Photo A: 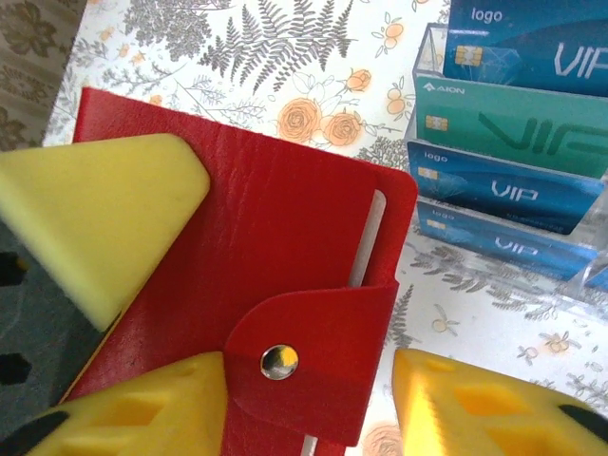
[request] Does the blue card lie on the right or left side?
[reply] Right.
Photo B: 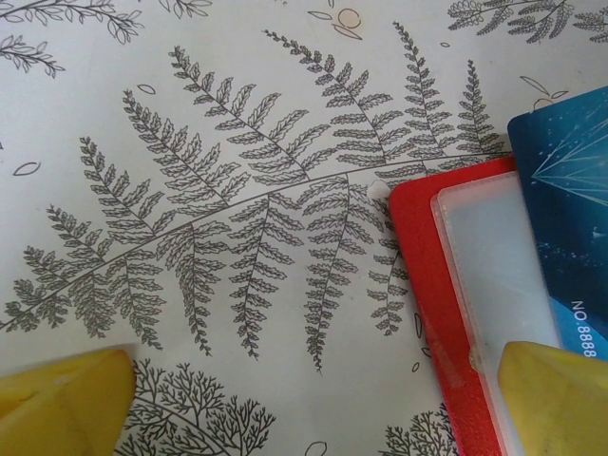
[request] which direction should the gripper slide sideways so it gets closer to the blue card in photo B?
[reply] Right.
